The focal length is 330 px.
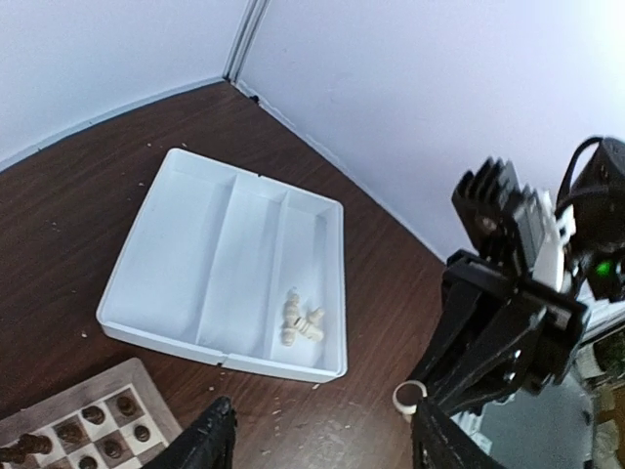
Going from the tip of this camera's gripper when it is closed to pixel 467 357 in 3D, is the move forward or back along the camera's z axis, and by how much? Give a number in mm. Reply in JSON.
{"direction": "forward", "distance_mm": 56}

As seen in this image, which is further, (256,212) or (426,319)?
(426,319)

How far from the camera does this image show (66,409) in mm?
214

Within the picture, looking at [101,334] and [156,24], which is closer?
[101,334]

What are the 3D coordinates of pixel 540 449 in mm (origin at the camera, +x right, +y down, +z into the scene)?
(421, 396, 451)

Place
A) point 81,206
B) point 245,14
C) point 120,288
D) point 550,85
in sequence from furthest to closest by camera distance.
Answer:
point 245,14
point 550,85
point 81,206
point 120,288

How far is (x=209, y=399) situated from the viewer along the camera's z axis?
30.9 centimetres

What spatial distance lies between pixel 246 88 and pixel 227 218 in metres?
0.425

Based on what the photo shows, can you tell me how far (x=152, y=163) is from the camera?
1.450 feet

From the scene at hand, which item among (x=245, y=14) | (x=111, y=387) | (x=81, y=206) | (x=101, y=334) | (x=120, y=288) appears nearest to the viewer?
(x=111, y=387)

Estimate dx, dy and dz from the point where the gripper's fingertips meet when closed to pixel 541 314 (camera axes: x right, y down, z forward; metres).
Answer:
(0.116, -0.016, 0.052)

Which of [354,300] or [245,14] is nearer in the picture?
[354,300]

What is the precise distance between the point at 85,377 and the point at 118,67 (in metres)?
0.467

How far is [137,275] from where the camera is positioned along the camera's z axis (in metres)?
0.342

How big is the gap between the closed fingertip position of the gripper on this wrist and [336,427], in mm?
305

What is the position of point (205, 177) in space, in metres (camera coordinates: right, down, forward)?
(-0.172, -0.099, 0.460)

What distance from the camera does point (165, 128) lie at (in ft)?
1.614

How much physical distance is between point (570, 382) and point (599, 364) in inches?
5.27

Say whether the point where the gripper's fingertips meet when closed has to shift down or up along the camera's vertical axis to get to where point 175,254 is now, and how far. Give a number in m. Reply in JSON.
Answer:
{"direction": "up", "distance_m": 0.040}

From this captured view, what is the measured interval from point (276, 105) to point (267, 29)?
17.7cm

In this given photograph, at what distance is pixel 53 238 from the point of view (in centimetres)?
31.1

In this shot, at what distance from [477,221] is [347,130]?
1.836 feet

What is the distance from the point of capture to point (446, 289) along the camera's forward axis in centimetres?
19.9

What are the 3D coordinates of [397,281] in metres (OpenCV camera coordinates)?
(0.126, 0.062, 0.532)

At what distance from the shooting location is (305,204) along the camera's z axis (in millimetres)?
505

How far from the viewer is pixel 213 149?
513mm

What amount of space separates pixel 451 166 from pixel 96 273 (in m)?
0.600
